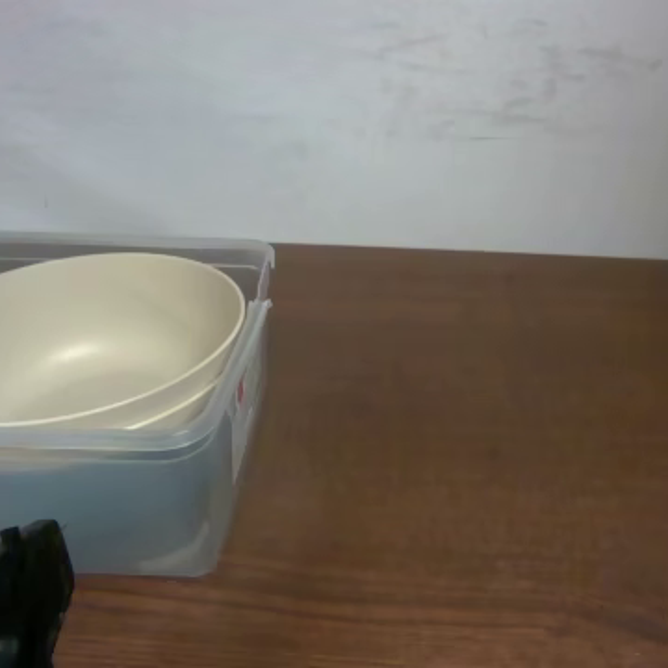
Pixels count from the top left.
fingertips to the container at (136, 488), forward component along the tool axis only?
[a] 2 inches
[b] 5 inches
[b]
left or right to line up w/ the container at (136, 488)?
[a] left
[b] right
[a]
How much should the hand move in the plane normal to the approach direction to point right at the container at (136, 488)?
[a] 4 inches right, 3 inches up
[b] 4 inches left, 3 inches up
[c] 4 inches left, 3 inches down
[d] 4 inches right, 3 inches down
[c]
